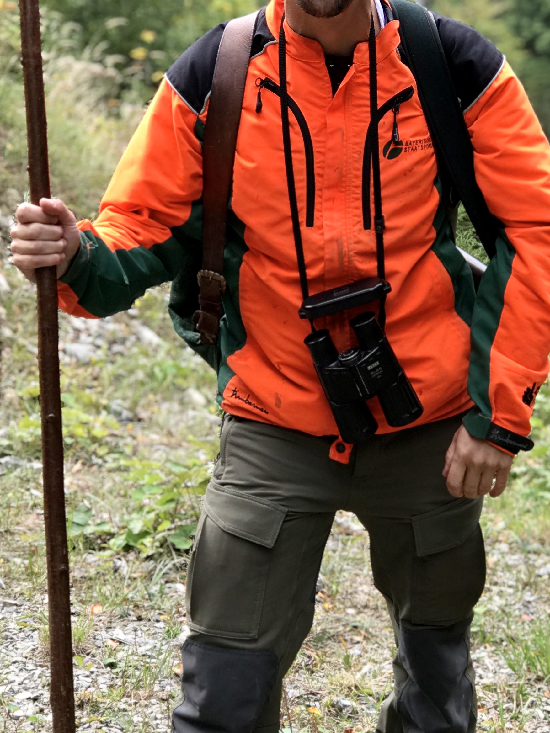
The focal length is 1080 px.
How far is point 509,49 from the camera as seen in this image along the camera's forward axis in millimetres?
42778

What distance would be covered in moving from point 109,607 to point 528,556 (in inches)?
75.4

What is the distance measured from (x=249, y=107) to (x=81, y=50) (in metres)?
9.62

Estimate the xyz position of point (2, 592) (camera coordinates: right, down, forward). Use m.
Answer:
(-0.98, 0.81, 3.99)

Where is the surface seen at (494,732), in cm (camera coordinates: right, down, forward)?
(71, 118, 344)

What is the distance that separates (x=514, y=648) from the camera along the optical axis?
12.7 ft

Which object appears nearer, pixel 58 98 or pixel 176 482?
pixel 176 482

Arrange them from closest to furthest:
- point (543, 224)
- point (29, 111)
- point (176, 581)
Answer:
point (29, 111)
point (543, 224)
point (176, 581)

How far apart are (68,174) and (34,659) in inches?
184

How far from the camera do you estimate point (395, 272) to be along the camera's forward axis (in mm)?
2401

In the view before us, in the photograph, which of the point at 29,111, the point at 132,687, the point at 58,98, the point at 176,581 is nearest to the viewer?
the point at 29,111

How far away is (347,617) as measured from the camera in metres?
4.10

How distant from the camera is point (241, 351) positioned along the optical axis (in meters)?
2.50

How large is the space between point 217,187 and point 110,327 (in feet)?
14.9

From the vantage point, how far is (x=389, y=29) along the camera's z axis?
7.94ft

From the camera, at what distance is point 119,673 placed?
3.60m

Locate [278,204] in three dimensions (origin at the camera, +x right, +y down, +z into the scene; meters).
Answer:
(0.01, -0.36, 2.38)

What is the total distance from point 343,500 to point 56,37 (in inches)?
333

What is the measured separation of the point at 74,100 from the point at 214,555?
7.11 meters

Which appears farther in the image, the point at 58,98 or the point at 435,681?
the point at 58,98

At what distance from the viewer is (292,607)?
240 centimetres

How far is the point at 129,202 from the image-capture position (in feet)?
7.89

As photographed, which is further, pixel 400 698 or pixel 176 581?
pixel 176 581
